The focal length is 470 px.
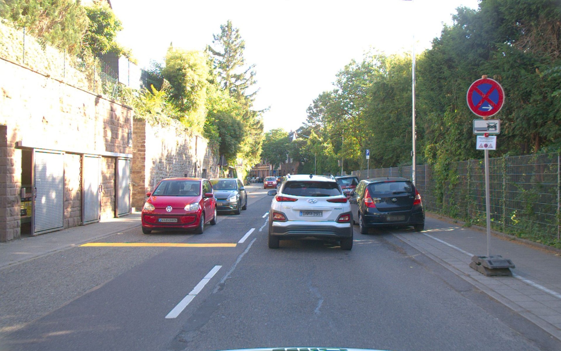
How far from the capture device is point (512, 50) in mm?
10739

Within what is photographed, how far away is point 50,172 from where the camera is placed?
12035 mm

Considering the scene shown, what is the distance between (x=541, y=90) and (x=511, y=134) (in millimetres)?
2842

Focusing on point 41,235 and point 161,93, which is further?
point 161,93

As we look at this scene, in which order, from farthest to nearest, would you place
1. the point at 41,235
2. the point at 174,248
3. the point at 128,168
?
the point at 128,168 > the point at 41,235 > the point at 174,248

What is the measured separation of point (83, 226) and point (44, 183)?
240 centimetres

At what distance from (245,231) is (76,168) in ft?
17.3

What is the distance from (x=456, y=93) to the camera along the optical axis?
1504 centimetres

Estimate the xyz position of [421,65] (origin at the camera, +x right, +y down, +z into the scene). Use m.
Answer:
(5.10, -3.83, 17.64)

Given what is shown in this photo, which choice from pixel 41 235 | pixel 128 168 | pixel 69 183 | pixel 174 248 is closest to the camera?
pixel 174 248

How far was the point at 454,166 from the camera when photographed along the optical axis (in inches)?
627

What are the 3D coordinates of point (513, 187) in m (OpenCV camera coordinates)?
(5.93, 0.38, 12.26)

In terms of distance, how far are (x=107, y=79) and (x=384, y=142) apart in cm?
1800

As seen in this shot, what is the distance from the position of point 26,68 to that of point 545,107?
1179cm

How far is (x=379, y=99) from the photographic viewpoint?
95.9ft

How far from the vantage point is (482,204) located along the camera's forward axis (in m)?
15.4

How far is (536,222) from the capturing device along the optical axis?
10.5m

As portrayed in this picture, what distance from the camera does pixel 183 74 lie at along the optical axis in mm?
24853

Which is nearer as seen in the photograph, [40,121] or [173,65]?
[40,121]

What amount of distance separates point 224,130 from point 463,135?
2552 centimetres

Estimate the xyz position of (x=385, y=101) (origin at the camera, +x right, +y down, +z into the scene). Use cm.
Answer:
(618, -413, 2896)

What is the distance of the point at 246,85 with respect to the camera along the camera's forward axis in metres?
66.2

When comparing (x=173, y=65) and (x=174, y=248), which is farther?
(x=173, y=65)
